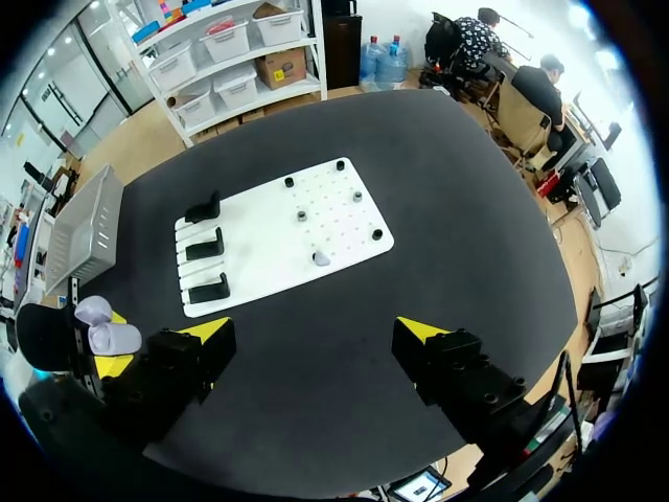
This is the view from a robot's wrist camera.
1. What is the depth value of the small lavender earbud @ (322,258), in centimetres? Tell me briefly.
The z-distance from the camera to the small lavender earbud @ (322,258) is 23.9cm.
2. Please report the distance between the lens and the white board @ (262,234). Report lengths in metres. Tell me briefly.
The white board @ (262,234) has a depth from the camera of 0.287m.
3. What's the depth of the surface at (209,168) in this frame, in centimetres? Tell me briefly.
The surface at (209,168) lies at roughly 34.8cm from the camera.
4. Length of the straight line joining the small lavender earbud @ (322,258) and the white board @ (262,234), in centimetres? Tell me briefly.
As the crow flies, the small lavender earbud @ (322,258) to the white board @ (262,234) is 9.6cm.
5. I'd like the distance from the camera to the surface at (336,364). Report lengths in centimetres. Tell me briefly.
The distance between the lens and the surface at (336,364) is 23.1cm.
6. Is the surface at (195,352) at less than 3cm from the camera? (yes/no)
No.
